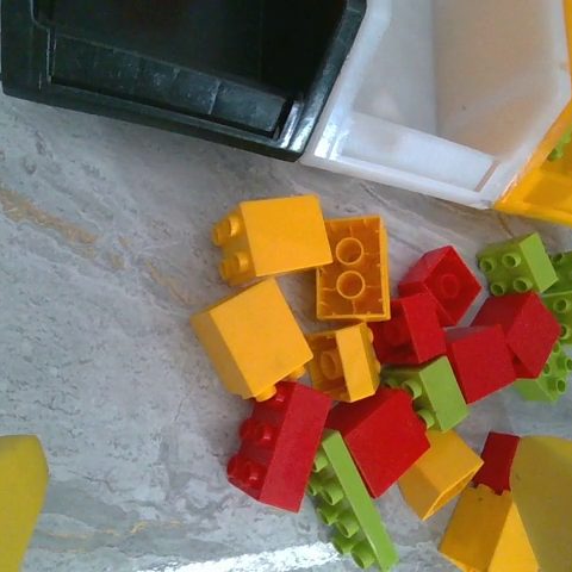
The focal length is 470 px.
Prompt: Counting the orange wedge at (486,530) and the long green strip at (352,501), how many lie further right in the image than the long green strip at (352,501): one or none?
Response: one

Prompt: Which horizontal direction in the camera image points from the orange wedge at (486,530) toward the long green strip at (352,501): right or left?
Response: left

